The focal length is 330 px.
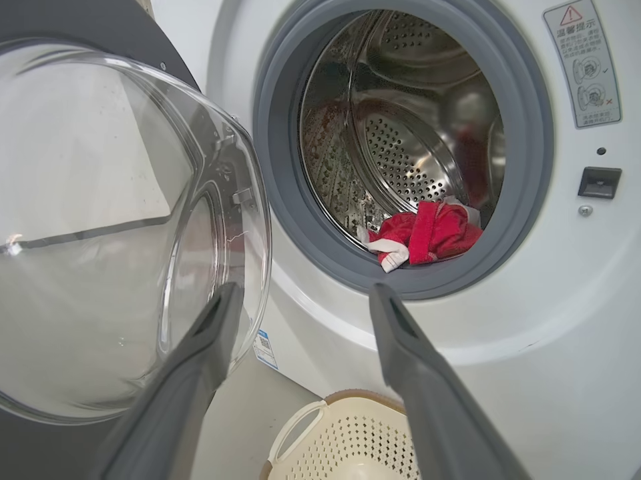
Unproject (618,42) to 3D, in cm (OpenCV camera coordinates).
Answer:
(17.9, -11.9, 19.9)

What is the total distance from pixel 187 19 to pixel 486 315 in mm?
474

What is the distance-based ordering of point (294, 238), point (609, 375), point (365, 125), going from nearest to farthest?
point (609, 375)
point (294, 238)
point (365, 125)

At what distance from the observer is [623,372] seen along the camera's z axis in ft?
0.868

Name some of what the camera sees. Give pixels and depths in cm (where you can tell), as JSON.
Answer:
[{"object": "label", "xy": [583, 63], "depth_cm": 21.5}, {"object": "washing machine", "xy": [535, 334], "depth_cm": 30.4}, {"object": "warning triangle", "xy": [570, 15]}]

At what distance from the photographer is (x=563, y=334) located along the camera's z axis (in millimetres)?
281

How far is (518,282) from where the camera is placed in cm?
30.4

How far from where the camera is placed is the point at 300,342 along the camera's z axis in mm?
542

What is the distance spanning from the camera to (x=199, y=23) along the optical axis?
36.7 centimetres

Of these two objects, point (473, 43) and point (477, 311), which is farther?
point (477, 311)

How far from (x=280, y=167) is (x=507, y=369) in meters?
0.348

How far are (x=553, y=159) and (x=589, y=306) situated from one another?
0.118 m

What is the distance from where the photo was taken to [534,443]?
13.59 inches

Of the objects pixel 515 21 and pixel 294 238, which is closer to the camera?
pixel 515 21

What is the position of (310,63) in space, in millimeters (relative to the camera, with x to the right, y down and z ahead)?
(-12, -215, 392)

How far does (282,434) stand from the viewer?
0.398 meters

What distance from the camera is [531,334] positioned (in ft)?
1.006

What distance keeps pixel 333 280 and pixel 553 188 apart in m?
0.273
